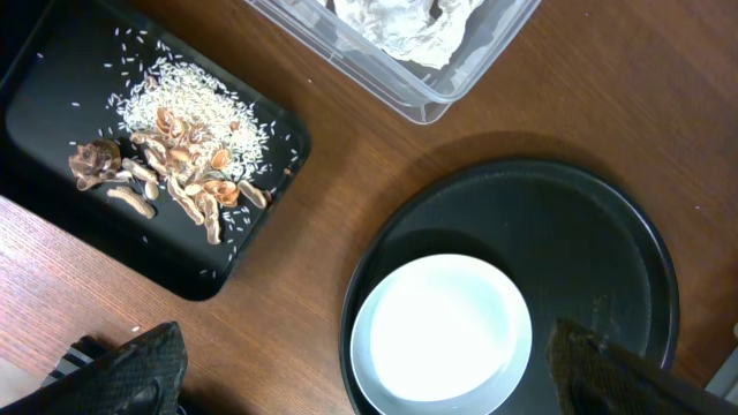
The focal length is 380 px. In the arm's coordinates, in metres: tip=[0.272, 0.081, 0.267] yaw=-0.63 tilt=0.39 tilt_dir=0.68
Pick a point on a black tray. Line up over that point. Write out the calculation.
Black tray: pixel (524, 213)
Spot straight below the gripper: (340, 219)
Error right in the image ≈ 0.190 m
Error up in the image ≈ 0.006 m
Image right, in the arm's axes = (cos(yaw), sin(yaw)) = (cos(-0.63), sin(-0.63)) = (0.808, -0.589)
Image up, in the arm's axes = (-sin(yaw), cos(yaw)) = (0.589, 0.808)
Move = error right · image right + error up · image up = 0.190 · (0.808, -0.589) + 0.006 · (0.589, 0.808) = (0.157, -0.107) m
Target = tip + move = (0.272, 0.081) + (0.157, -0.107) = (0.429, -0.026) m
Length of the move = √(0.157² + (-0.107)²) = 0.190 m
Already lined up (within 0.02 m)? 0.190 ≥ 0.02, so no
